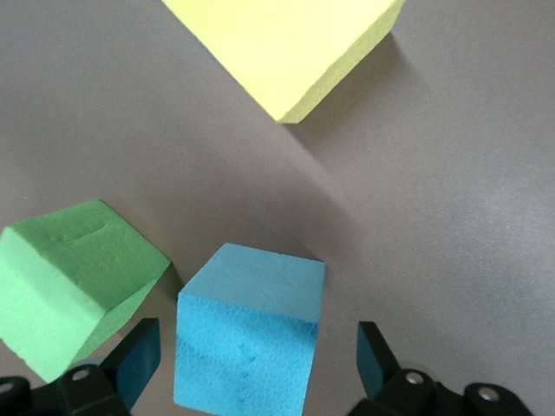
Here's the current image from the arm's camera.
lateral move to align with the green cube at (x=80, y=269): 84 millimeters to the left
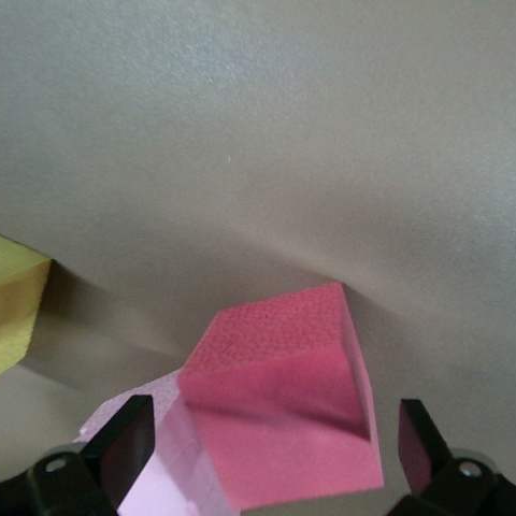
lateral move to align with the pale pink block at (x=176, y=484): 37 millimeters to the left
